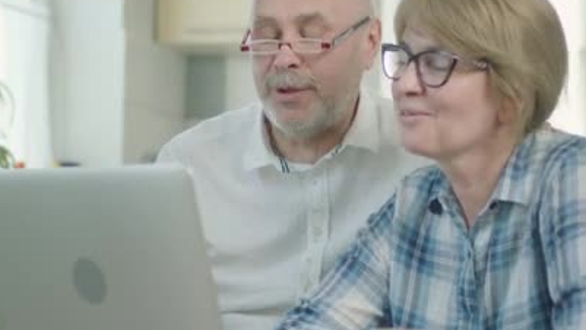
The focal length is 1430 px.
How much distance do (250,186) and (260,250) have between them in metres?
0.11

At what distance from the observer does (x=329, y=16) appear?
6.90ft

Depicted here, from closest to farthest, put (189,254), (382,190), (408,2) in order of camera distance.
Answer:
(189,254) → (408,2) → (382,190)

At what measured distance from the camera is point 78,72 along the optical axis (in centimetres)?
440

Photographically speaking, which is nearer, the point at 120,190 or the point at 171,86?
the point at 120,190

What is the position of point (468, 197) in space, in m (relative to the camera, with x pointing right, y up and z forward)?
(0.20, -0.04, 1.65)

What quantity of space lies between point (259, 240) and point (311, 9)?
0.35 meters

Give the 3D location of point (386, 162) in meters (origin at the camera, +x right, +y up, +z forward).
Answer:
(0.14, 0.00, 2.12)

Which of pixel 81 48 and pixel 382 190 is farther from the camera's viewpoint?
pixel 81 48

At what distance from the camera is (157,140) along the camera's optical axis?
4.58m

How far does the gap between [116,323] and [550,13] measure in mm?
616

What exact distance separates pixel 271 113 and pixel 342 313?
1.61ft

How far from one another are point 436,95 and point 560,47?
6.4 inches

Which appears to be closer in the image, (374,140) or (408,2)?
(408,2)

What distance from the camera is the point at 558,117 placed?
14.4ft

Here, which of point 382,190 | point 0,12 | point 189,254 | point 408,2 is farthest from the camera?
point 0,12

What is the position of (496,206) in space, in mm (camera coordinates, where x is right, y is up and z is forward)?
(228, -47, 1604)

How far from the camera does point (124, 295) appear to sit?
1284mm

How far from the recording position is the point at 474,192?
1.64 meters

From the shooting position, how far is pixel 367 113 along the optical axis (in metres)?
2.15

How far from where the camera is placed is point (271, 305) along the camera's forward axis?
6.78 ft

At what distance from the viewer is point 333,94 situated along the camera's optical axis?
209 cm

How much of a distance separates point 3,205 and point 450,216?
1.76 ft
